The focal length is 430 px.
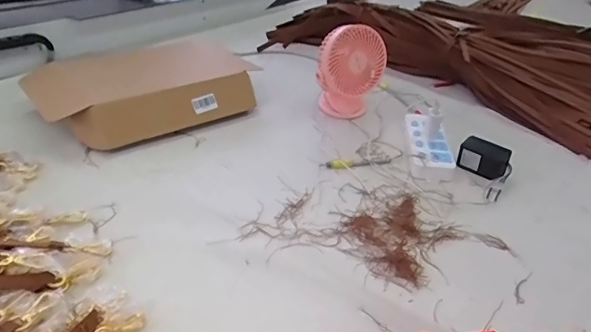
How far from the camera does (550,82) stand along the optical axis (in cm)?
89.4

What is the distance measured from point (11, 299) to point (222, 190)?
0.311 metres

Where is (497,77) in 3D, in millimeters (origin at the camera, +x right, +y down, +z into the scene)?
(438, -192, 933)

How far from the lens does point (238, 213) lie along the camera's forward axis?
0.626 m

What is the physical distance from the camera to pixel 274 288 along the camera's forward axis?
0.523 m

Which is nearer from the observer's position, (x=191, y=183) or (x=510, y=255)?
(x=510, y=255)

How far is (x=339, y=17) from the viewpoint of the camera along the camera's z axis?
1181mm

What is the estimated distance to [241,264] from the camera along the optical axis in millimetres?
552

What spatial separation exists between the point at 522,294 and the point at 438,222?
144 mm

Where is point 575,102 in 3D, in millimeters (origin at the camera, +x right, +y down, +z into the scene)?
(560, -128, 862)

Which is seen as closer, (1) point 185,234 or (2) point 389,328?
(2) point 389,328

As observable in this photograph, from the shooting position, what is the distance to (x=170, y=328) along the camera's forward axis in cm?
48.2

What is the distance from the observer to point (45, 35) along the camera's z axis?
3.262 ft

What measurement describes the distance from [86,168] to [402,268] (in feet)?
1.743

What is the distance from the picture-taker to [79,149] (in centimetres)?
74.1

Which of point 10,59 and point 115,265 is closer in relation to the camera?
point 115,265

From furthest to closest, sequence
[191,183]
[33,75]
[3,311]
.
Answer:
[33,75], [191,183], [3,311]

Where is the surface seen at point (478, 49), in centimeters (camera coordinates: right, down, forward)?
(41.1, -26.3, 96.9)

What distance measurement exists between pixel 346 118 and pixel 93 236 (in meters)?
0.535

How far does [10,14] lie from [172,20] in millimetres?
449

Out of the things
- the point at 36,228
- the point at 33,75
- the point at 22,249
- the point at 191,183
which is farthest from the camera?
the point at 33,75

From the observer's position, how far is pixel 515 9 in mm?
1610

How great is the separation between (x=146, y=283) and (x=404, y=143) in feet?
1.679
